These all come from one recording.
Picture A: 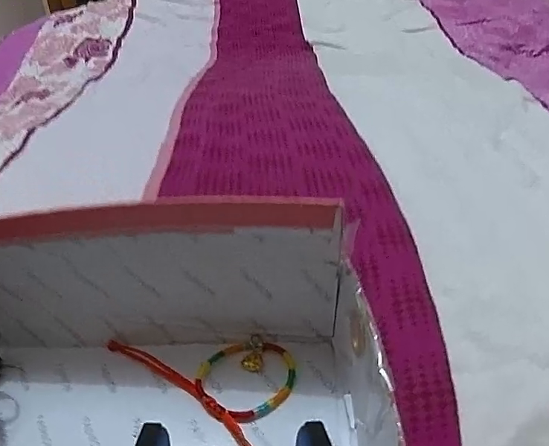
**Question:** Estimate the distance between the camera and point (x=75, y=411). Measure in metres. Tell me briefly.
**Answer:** Estimated at 0.186 meters.

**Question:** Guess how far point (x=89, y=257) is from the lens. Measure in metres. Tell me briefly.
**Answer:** Approximately 0.188 meters.

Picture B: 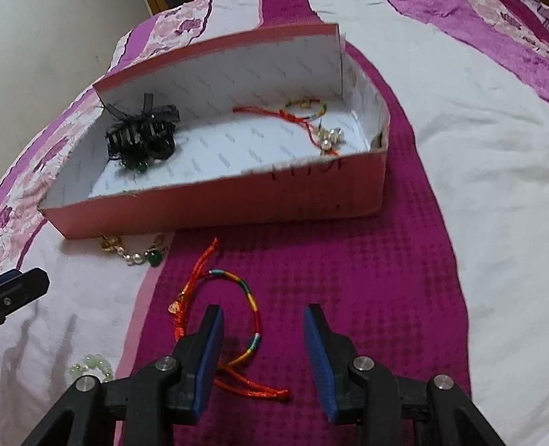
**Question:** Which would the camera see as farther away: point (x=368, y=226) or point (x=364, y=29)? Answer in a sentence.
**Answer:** Point (x=364, y=29) is further.

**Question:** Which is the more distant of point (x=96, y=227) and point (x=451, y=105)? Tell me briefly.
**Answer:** Point (x=451, y=105), I'd say.

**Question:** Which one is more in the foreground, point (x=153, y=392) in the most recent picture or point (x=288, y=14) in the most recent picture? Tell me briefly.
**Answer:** Should be point (x=153, y=392) in the most recent picture.

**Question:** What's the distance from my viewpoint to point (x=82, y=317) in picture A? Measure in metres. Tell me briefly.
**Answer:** 0.212 meters, roughly.

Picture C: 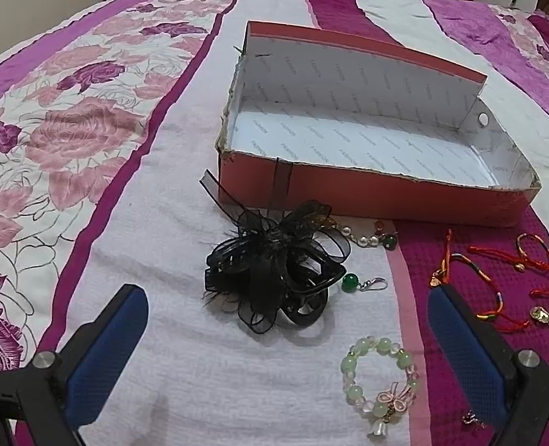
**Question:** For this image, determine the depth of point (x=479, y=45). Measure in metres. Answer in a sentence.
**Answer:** Point (x=479, y=45) sits about 0.820 meters away.

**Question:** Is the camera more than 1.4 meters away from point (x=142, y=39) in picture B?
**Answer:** no

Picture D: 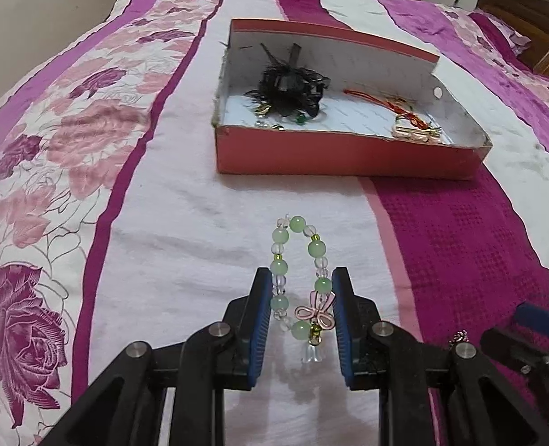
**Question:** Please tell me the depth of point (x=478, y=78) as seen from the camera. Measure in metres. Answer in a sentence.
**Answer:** It's about 0.484 meters away.

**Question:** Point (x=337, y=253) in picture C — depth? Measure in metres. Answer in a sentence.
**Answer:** It's roughly 0.210 meters from the lens.

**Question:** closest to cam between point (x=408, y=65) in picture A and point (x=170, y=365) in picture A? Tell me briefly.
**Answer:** point (x=170, y=365) in picture A

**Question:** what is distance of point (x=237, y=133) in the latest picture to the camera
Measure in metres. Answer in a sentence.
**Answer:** That's 0.180 meters.

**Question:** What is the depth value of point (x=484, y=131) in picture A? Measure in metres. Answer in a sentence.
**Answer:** That's 0.417 meters.

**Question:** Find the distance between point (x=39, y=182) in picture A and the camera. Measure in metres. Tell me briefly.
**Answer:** Roughly 0.403 meters from the viewpoint.

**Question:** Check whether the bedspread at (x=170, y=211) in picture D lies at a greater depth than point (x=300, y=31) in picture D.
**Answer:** no

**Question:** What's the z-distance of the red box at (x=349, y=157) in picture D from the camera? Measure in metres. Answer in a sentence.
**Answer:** The depth is 0.204 meters.

